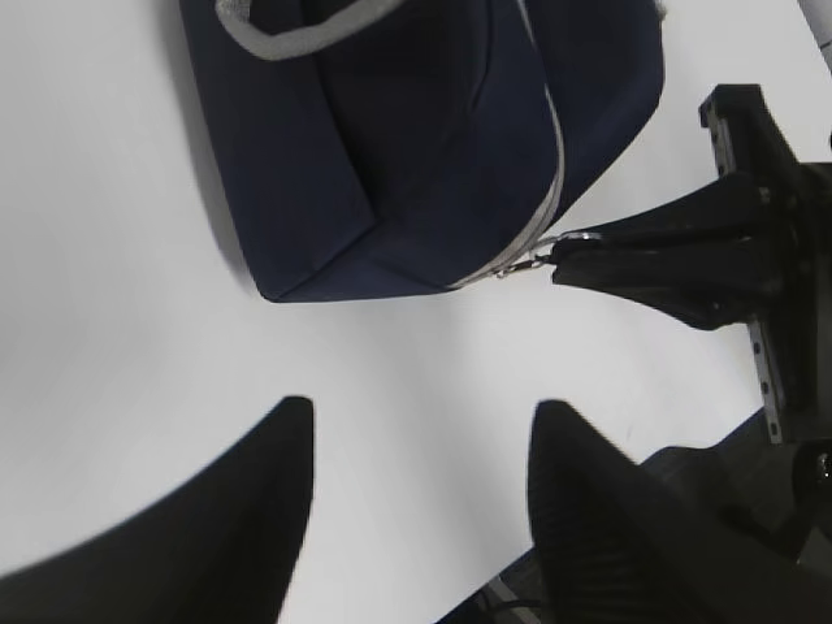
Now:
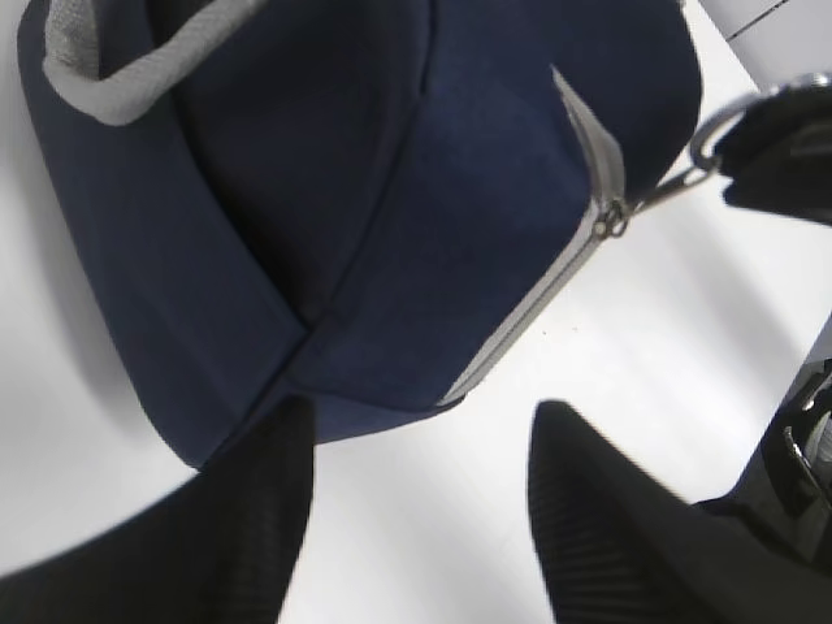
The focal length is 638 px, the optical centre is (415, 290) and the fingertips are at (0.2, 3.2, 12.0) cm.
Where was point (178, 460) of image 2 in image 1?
[260, 295]
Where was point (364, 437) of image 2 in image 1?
[392, 300]
